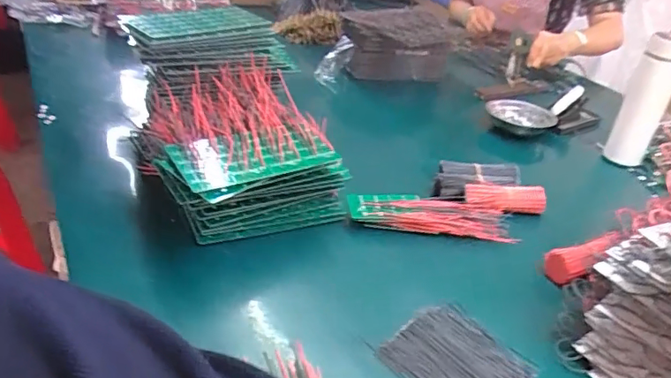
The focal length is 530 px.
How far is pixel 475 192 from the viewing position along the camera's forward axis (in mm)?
753

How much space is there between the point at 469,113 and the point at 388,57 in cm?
21.8

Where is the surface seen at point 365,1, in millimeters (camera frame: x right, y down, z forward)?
(100, -635, 1788)

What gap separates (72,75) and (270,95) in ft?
1.628

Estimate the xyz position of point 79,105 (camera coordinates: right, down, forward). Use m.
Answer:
(-0.429, -0.140, 0.889)

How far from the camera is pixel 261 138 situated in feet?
2.204

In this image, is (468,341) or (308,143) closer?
(468,341)

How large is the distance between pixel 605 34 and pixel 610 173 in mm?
574

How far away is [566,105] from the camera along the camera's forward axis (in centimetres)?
103.8

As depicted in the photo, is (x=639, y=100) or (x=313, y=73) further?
(x=313, y=73)

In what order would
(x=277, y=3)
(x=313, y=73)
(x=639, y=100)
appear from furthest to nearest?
(x=277, y=3), (x=313, y=73), (x=639, y=100)

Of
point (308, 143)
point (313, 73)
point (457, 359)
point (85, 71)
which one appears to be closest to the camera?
point (457, 359)

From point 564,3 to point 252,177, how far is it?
4.101ft

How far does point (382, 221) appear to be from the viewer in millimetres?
703

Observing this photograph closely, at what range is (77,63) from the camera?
1.045 metres

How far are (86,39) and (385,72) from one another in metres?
0.661

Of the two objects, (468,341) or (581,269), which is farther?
(581,269)

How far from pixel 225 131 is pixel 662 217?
0.490 m

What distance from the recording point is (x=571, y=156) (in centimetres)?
100.6

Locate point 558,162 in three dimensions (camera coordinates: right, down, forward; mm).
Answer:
(421, -49, 1006)

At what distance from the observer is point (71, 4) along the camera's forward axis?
4.201 ft

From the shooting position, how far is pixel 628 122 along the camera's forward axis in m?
0.908

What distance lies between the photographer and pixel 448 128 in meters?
1.190
